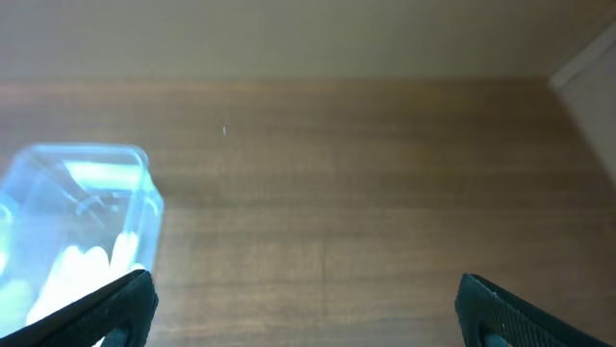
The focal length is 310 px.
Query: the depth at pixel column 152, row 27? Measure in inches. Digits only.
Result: 17.1
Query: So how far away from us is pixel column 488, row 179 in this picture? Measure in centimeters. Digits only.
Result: 47.9
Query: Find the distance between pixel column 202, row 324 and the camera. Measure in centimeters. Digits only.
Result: 34.8
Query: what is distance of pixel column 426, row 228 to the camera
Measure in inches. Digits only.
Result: 16.9
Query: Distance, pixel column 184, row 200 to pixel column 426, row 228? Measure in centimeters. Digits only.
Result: 33.3
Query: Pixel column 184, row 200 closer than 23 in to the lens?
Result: yes
